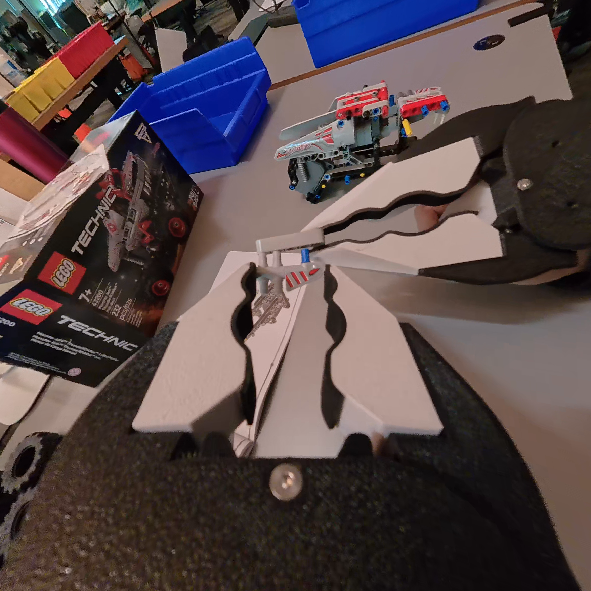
[request] How much distance lies between the point at (357, 412) and the grey table at pixel (489, 374), point to point in cm? Number only.
[reply] 17.7
[request] i need the depth for the grey table at pixel (489, 374)
In cm, please. Number only.
[reply] 19.3
[request] which one closer to camera, the black set box at pixel (81, 252) or the blue pin at pixel (303, 255)?
[reply] blue pin
[request] Report the depth value at the beam at pixel (289, 242). In cm, please. Number only.
[reply] 15.1
[request] how far the black set box at pixel (81, 252) from the beam at pixel (289, 242)
In cm, please. Number only.
[reply] 23.3
